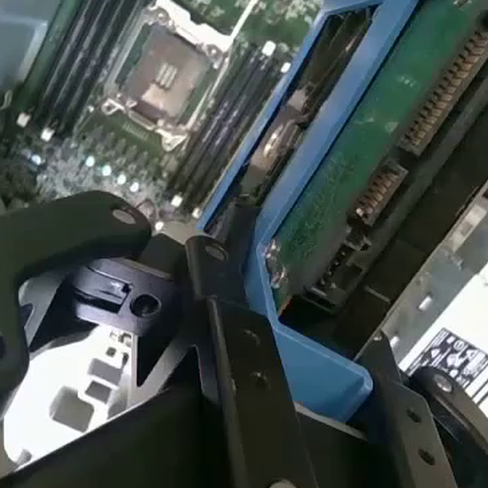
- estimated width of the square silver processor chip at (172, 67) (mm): 48
